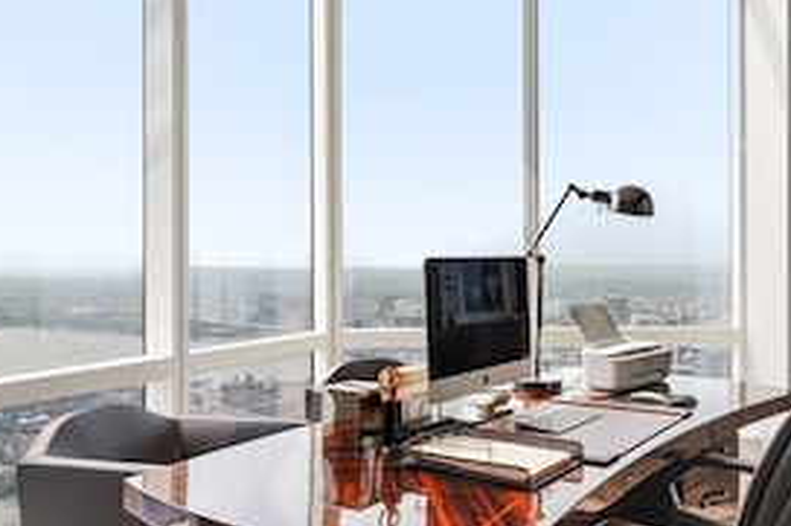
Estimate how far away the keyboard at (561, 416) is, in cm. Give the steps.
Opposite edges: (515, 414), (594, 418)
True span ≈ 20.9 cm
Span in pixels = √((594 - 515)² + (418 - 414)²) = 79 px
Focal length ≈ 910 px
Distance = focal length × true span / span in pixels = 910 × 20.9 / 79 = 240.7 cm
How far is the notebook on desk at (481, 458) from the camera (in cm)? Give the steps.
Opposite edges: (404, 447), (572, 471)
True span ≈ 35.4 cm
Span in pixels = √((572 - 404)² + (471 - 447)²) = 170 px
Distance = focal length × true span / span in pixels = 910 × 35.4 / 170 = 189.5 cm
